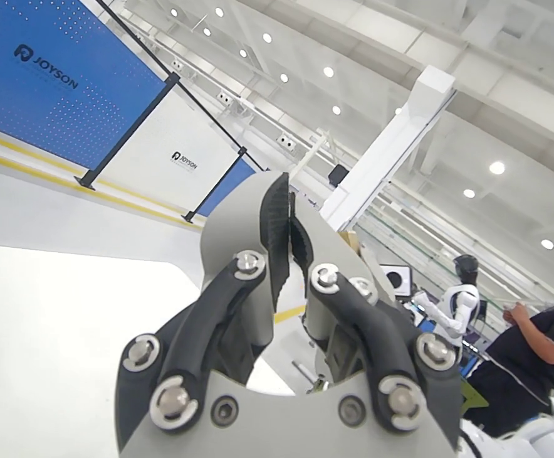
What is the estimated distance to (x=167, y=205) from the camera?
11.269ft

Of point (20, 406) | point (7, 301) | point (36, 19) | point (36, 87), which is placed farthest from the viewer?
point (36, 87)

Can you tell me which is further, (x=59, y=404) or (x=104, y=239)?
(x=104, y=239)

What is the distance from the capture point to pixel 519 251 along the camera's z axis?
5.673 meters

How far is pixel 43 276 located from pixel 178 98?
98.73 inches

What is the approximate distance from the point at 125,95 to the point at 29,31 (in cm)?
71.0

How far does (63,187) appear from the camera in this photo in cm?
210.7

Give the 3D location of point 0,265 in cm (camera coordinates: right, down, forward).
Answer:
(-35.7, 4.8, 39.7)

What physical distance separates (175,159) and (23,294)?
9.397 ft

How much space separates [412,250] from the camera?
6388mm

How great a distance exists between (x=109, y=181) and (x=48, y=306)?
8.412 ft

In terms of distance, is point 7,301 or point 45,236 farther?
point 45,236

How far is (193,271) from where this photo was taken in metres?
2.641

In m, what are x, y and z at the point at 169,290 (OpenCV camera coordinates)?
(-0.231, 0.130, 0.674)

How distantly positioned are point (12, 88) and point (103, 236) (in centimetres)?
100.0

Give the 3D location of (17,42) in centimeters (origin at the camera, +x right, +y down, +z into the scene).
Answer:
(-142.8, -101.2, 154.4)

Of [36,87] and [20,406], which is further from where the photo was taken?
[36,87]

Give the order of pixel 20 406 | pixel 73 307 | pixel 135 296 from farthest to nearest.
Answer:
pixel 135 296
pixel 73 307
pixel 20 406

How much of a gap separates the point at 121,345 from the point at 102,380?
0.236 ft

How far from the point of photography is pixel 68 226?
1.788 metres

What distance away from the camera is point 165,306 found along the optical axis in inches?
24.14

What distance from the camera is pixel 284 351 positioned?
262.6 cm

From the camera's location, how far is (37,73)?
5.643 feet
